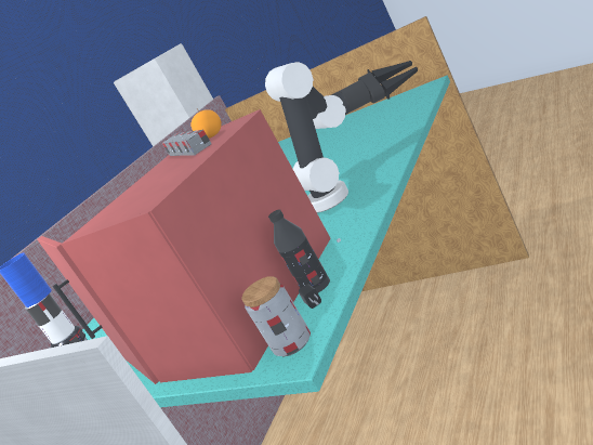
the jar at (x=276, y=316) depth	1.08 m
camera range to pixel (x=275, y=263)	1.27 m
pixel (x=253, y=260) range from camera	1.21 m
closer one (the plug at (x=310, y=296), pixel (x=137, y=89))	The plug at (x=310, y=296)
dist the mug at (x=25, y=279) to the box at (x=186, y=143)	0.53 m
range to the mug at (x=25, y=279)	1.40 m
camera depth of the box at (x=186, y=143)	1.26 m
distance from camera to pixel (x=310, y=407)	2.40 m
